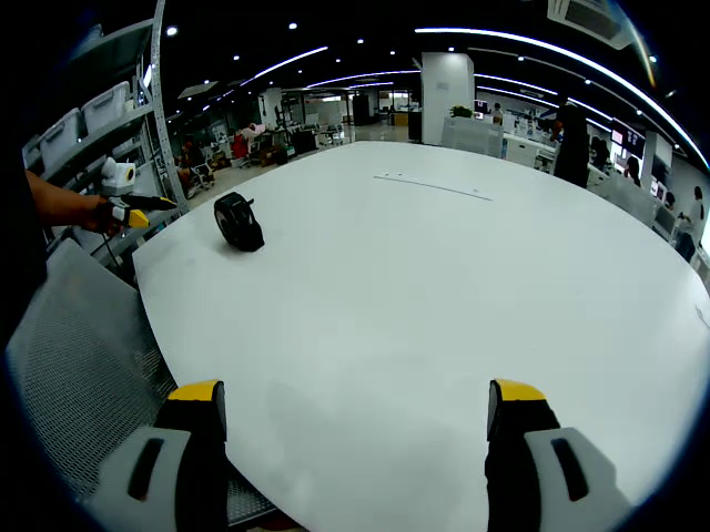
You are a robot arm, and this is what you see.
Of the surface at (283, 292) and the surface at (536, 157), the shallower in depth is the surface at (283, 292).
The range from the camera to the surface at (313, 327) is 22.3 cm.
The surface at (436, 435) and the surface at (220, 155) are 596.6 cm apart.
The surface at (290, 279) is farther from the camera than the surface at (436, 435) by 14.7 cm.
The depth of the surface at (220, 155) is 425.2 cm.
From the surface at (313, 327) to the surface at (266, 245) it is 18.9 cm.
